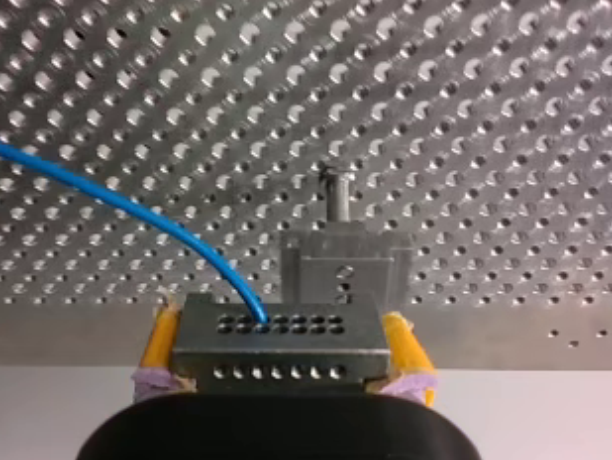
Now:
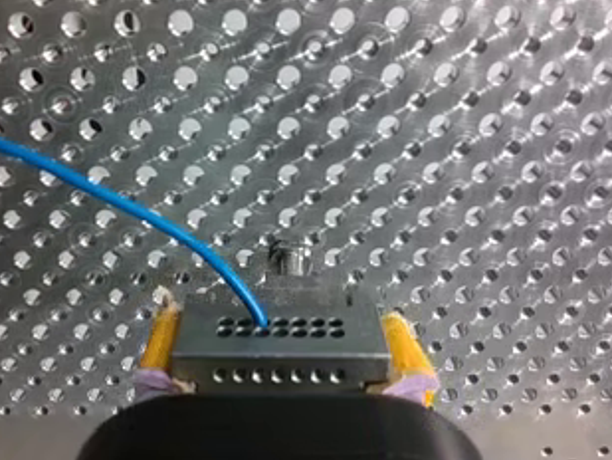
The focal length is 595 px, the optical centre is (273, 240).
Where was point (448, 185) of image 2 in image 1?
[478, 117]
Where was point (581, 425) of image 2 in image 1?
[584, 312]
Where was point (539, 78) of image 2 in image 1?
[565, 24]
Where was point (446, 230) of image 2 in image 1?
[474, 156]
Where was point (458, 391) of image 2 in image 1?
[478, 285]
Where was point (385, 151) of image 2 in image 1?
[423, 90]
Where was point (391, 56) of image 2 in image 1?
[431, 9]
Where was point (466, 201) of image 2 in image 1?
[493, 131]
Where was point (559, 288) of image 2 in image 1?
[572, 202]
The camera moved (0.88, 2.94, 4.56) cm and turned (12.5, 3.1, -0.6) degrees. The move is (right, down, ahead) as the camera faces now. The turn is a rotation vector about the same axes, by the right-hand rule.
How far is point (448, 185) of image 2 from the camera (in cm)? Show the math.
Same point in image 1: (478, 117)
Lens distortion: small
Without the rotation = (478, 117) rotated by (-12.5, -3.1, 0.6) degrees = (439, 251)
Shift in y = 251 - 185 = 66 px
Pixels from centre = 251 - 240 = 11 px
Depth = (focal length × move down - pixels from centre × move ahead) / shift = (595 × 2.94 - 11 × 4.56) / 66 = (1749.3 - 50.16) / 66 = 1699.14 / 66 = 25.7 cm
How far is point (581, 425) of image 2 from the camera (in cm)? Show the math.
Same point in image 1: (584, 312)
Lens distortion: small
Without the rotation = (584, 312) rotated by (-12.5, -3.1, 0.6) degrees = (557, 449)
Shift in x = 557 - 581 = -24 px
Pixels from centre = 557 - 273 = 284 px
Depth = (focal length × move right - pixels from centre × move ahead) / shift = (595 × 0.88 - 284 × 4.56) / (-24) = (523.6 - 1295.04) / (-24) = -771.44 / (-24) = 32.1 cm
